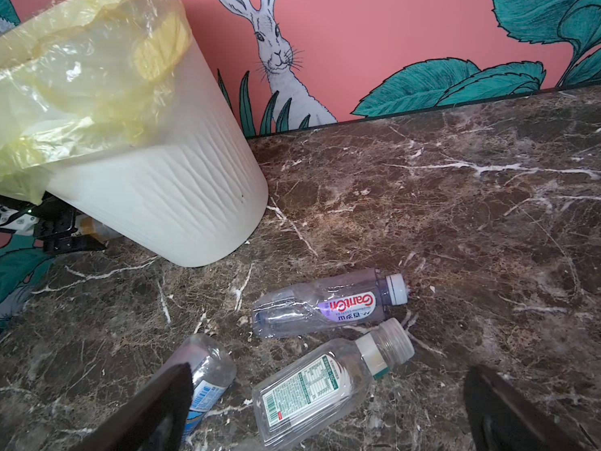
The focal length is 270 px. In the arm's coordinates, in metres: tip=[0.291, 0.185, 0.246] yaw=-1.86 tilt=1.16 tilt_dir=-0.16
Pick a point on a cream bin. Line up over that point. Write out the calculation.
Cream bin: at (160, 199)
Going straight down, the gripper lands at: (390, 427)
Error right in the image ≈ -0.224 m
Error up in the image ≈ 0.205 m
Image right, in the arm's axes = (cos(yaw), sin(yaw)) = (cos(-1.86), sin(-1.86)) = (-0.285, -0.958)
Image up, in the arm's axes = (-sin(yaw), cos(yaw)) = (0.958, -0.285)
Move = error right × image right + error up × image up = -0.224 × (-0.285, -0.958) + 0.205 × (0.958, -0.285) = (0.260, 0.156) m
New position = tip + move = (0.291, 0.185) + (0.260, 0.156) = (0.551, 0.341) m
Distance to move = √(0.260² + 0.156²) = 0.303 m
Lined up already (within 0.02 m)? 0.303 ≥ 0.02, so no
